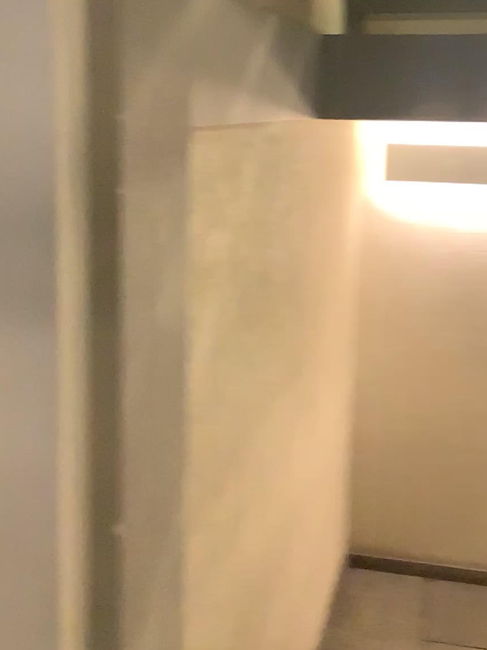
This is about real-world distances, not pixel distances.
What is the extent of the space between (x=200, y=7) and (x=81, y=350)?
85 cm

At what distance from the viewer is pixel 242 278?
279 centimetres

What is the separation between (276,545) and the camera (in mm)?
3349

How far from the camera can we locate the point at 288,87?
2.95m

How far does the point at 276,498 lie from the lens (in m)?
3.31

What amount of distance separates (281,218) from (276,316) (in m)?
0.35

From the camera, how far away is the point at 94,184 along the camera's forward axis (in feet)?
5.65

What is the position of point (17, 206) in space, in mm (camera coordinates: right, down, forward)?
(-423, -224, 1700)

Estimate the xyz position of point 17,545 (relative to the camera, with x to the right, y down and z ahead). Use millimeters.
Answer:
(-448, 434, 1874)

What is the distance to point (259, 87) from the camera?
2593 mm

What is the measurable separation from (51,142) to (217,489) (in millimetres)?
1309

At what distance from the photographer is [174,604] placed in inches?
86.2

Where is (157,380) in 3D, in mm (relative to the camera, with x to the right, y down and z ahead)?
(-185, 117, 1989)

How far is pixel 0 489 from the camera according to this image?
186cm

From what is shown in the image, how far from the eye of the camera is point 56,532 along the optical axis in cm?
182
